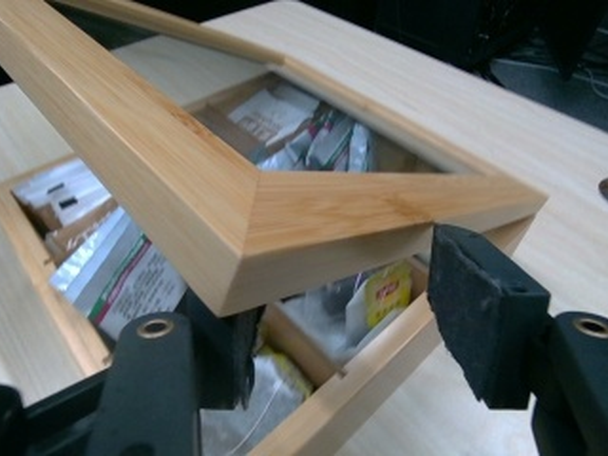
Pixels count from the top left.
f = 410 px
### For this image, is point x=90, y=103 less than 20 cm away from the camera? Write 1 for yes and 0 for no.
1

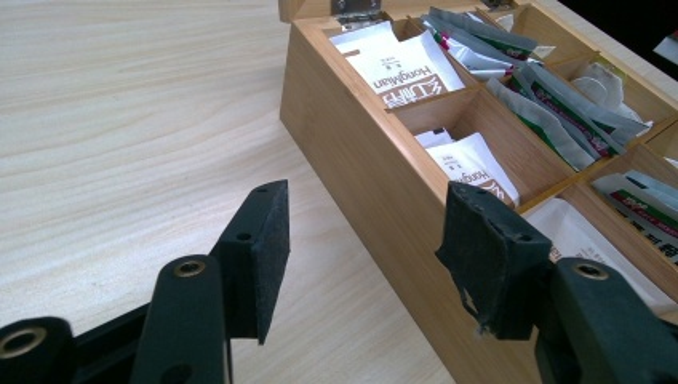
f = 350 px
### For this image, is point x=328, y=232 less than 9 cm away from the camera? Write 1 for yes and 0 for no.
0

